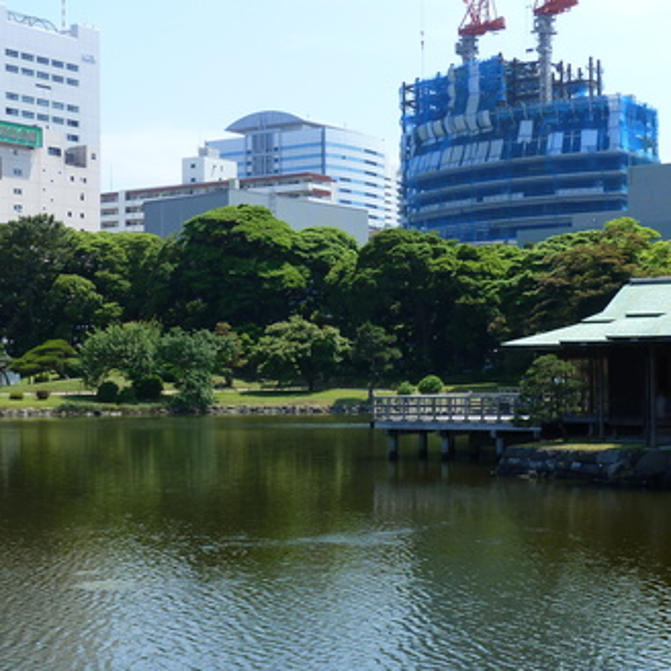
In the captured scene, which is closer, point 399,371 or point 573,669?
point 573,669

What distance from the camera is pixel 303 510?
1068 inches

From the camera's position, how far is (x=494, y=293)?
75300 mm

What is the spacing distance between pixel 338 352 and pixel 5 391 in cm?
2272

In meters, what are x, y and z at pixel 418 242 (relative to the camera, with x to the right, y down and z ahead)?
(5.47, -6.15, 78.15)

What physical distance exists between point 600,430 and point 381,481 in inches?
277

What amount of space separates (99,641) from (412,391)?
5687cm

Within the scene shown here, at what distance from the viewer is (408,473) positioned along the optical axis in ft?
116

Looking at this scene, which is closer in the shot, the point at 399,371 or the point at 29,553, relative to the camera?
the point at 29,553

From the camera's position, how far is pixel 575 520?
24.9m

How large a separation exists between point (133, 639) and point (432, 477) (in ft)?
65.6

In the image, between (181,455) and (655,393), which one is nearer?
(655,393)

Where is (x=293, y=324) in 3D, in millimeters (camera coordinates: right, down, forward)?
(-2801, -740, 78429)

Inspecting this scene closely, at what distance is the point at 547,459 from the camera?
110 ft

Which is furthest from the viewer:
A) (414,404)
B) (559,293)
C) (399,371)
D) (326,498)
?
(399,371)

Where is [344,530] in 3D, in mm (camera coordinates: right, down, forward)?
(187, 3993, 23978)

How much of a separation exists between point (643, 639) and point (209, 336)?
206ft

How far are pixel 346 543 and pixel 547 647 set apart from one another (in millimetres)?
8362

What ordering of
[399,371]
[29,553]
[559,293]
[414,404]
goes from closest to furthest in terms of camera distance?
[29,553] < [414,404] < [559,293] < [399,371]

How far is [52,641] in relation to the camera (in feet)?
48.9

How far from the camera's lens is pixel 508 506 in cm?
2734

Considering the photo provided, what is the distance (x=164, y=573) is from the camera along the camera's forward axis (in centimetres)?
1937

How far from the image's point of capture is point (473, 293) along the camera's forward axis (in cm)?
7678
